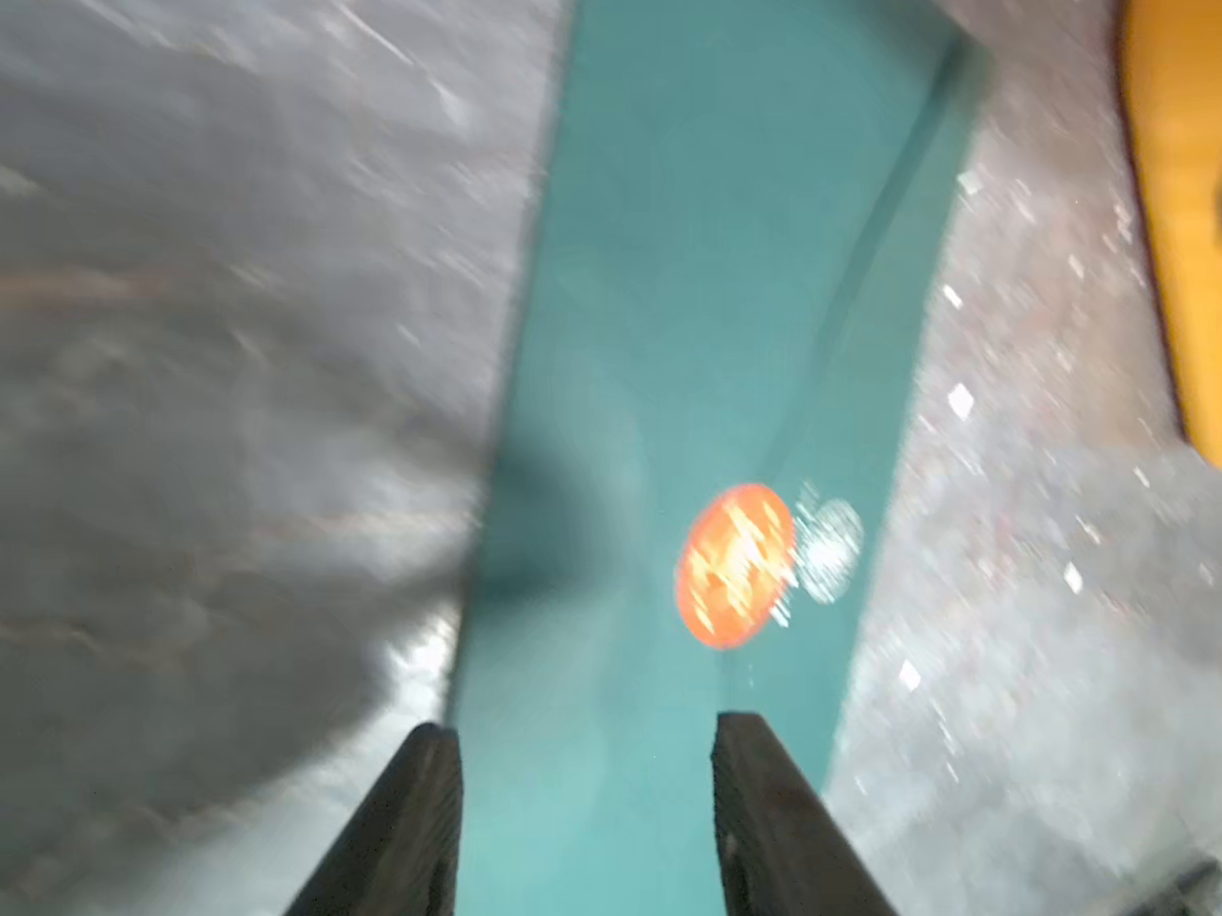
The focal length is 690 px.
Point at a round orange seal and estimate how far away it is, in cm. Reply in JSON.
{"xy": [737, 562], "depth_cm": 14.3}
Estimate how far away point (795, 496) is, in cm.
15.0
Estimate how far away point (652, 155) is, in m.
0.115
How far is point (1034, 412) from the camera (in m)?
0.206
